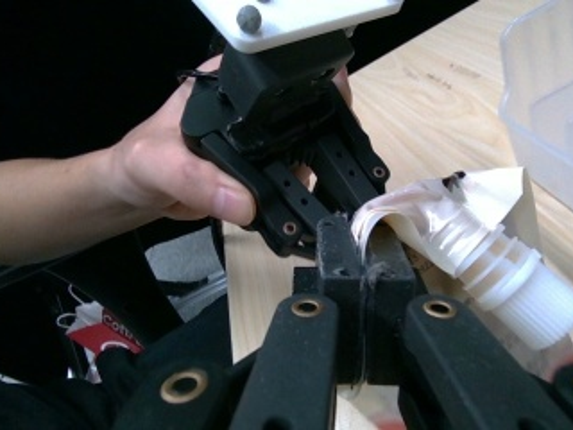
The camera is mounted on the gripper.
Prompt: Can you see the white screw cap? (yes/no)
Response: Yes.

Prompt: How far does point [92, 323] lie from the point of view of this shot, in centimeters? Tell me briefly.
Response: Approximately 109.7 cm.

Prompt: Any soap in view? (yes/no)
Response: No.

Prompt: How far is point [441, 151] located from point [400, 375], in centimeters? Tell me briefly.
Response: ~27.3 cm

